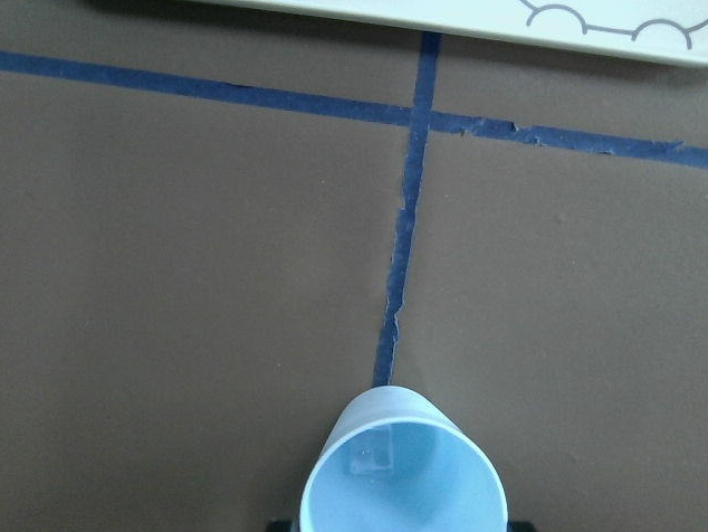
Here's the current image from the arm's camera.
How much distance separates the camera from the spot at (53, 246) in centimetres? Digits only.
27.0
distance camera the spot at (22, 221)
Measure in centimetres. Digits only.
27.0
So how far away from us is the spot at (106, 515) in this picture in centimetres? Digits only.
27.5
Guess how far the spot at (440, 269) is from the lens. Measure in centimetres. Digits only.
26.8
How far back from the lens is the spot at (621, 81) in centimetres? Digits only.
26.3
Distance of the spot at (445, 258) from the lens in centimetres? Digits only.
26.8
What depth does the camera see the spot at (112, 285) at in centimetres? Digits only.
27.0
Compute the norm of the vector from the spot at (440, 269) to the spot at (53, 246). Measure in centimetres. Digits only.
20.3
